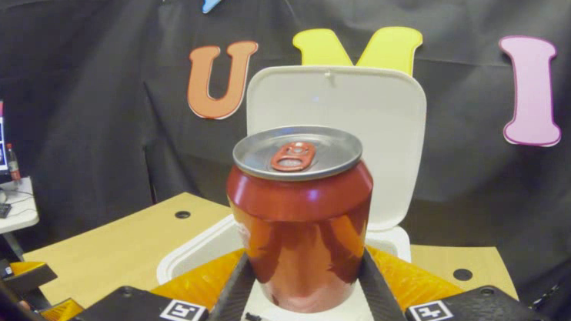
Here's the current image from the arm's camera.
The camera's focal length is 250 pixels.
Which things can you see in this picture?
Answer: Red can, white container with lid, table, black curtain, colourful letters, gripper fingers
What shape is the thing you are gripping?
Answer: It is a cylinder.
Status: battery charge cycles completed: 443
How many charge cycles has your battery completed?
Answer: My battery has completed 443 charge cycles.
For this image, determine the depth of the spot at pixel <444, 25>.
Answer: ~0.424 m.
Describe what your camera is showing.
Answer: A red can is held between gripper fingers in front of an open white container on a light wooden table, with colourful letters on a black curtain behind.
